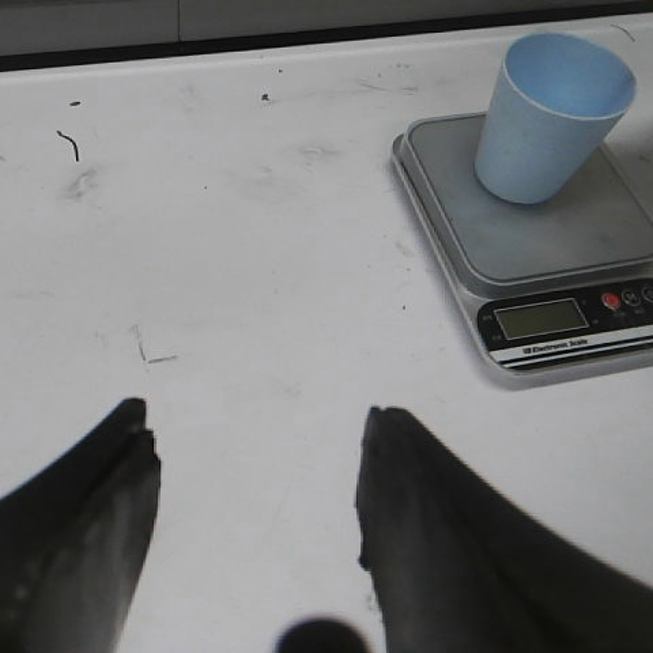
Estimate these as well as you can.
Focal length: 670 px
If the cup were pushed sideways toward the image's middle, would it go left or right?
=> Left
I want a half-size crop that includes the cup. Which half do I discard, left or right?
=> Left
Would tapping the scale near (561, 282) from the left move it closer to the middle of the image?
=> No
